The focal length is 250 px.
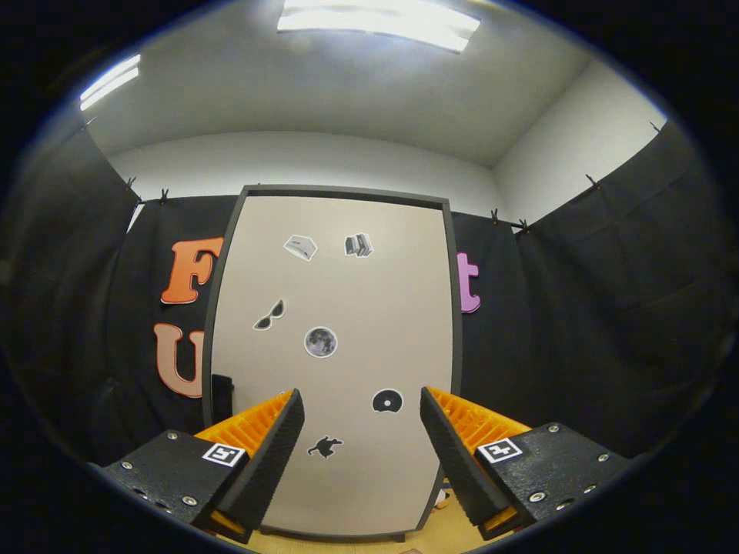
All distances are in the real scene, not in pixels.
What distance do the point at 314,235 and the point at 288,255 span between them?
5.4 cm

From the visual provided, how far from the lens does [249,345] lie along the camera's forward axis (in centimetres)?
30.4

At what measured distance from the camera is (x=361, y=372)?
316 mm

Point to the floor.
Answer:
[437,534]

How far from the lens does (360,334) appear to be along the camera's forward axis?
334 mm

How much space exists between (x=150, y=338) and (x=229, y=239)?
2.575 feet

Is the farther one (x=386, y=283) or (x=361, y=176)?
(x=361, y=176)

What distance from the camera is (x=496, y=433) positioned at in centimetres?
7.7

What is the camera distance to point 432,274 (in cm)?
38.3

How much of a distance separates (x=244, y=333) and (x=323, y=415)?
16.7 cm

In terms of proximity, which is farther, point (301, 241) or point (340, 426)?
point (301, 241)

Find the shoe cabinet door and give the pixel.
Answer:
(356, 308)

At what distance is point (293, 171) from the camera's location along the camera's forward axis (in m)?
1.401

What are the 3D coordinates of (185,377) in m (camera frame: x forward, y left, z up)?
(0.659, 0.665, -0.408)

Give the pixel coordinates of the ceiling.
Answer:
(326, 100)

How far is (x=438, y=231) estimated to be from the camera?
1.354 ft

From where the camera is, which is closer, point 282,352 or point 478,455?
point 478,455

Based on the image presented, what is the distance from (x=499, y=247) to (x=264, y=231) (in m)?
1.026

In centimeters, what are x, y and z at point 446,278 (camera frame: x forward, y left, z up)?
(38.4, -12.2, -0.1)

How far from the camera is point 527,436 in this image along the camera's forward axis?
2.43 inches
